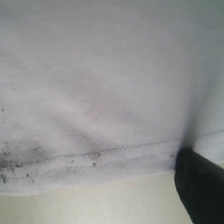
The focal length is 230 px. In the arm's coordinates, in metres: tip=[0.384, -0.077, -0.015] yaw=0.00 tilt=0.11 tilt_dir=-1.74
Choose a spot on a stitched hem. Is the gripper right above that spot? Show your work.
Stitched hem: pixel (90, 155)
Where the gripper would land: (87, 166)
Error right in the picture ~ 0.001 m
Error up in the picture ~ 0.005 m
Picture right, in the arm's axes = (cos(yaw), sin(yaw)) = (cos(0.00), sin(0.00)) = (1.000, 0.000)
Picture up, in the arm's axes = (-sin(yaw), cos(yaw)) = (0.000, 1.000)
Move = error right * picture right + error up * picture up = 0.001 * (1.000, 0.000) + 0.005 * (0.000, 1.000) = (0.001, 0.005) m
New position = tip + move = (0.384, -0.077) + (0.001, 0.005) = (0.385, -0.072) m
Distance to move = sqrt(0.001**2 + 0.005**2) = 0.005 m
Lined up (within 0.02 m)? 0.005 < 0.02, so yes
